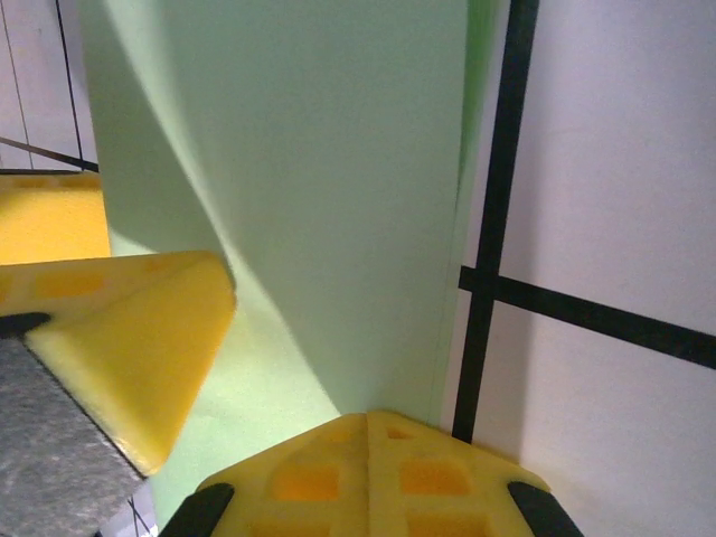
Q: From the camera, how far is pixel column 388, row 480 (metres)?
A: roughly 0.064 m
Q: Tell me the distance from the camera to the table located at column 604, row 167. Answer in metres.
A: roughly 0.054 m
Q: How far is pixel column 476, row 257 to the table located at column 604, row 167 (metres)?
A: roughly 0.022 m
